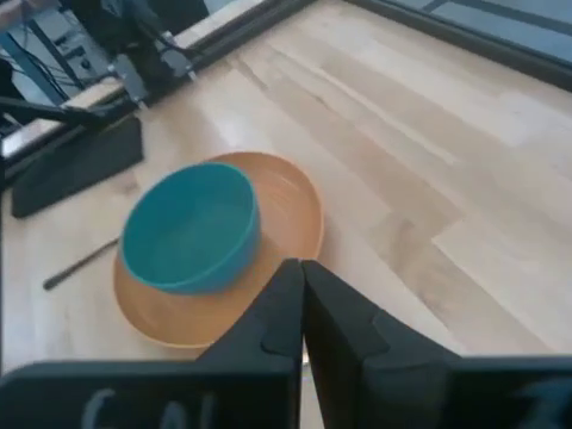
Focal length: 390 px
<question>The spot at pixel column 318, row 125 vs the spot at pixel column 62, row 194: is the first one nearer the camera?</question>
<answer>yes</answer>
<question>Is the spot at pixel column 55, row 305 or is the spot at pixel column 194, row 130 the farther one from the camera? Use a full sentence.</question>
<answer>Of the pair the spot at pixel column 55, row 305 and the spot at pixel column 194, row 130, the one farther out is the spot at pixel column 194, row 130.</answer>
<question>Could you estimate how far the spot at pixel column 143, row 142 is from the camera? Use a full sentence.</question>
<answer>From the viewpoint of this photo, the spot at pixel column 143, row 142 is 64.8 centimetres away.</answer>
<question>Estimate the camera's range to the spot at pixel column 317, row 76. Use a full sentence.</question>
<answer>From the viewpoint of this photo, the spot at pixel column 317, row 76 is 60.4 centimetres away.</answer>
<question>From this vantage point, how far off is the spot at pixel column 395, row 229? Use a full sentence.</question>
<answer>From the viewpoint of this photo, the spot at pixel column 395, row 229 is 40.4 centimetres away.</answer>
<question>Find the real distance, not the image one, between the spot at pixel column 62, row 194 and the spot at pixel column 395, row 229. Use a full sentence.</question>
<answer>Measured in 3D, the distance from the spot at pixel column 62, row 194 to the spot at pixel column 395, row 229 is 52.8 centimetres.</answer>
